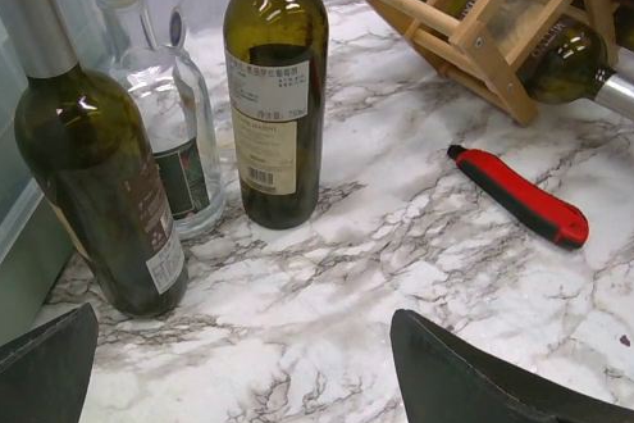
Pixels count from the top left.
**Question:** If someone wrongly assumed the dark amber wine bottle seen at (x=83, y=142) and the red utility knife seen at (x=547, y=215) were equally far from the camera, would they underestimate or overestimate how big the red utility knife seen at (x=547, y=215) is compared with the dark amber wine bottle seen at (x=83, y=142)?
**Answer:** underestimate

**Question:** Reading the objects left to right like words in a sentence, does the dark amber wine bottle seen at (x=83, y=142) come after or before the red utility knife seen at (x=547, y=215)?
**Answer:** before

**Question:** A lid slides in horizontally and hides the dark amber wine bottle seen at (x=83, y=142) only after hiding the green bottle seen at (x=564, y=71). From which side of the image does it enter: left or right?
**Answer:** right

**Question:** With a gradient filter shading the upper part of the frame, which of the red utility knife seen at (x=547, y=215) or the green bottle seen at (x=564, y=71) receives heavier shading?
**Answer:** the green bottle

